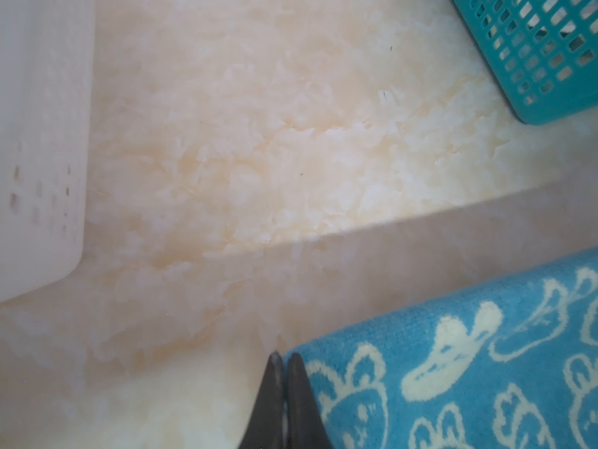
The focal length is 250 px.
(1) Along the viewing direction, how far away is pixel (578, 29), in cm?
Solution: 17.0 centimeters
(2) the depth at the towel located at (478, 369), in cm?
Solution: 16.1 centimeters
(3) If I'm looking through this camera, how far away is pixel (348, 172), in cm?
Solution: 19.3 centimeters
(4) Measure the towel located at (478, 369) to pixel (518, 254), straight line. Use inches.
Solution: 3.7 inches
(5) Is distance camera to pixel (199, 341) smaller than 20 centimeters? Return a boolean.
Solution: True
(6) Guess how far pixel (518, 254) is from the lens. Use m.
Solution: 0.203 meters
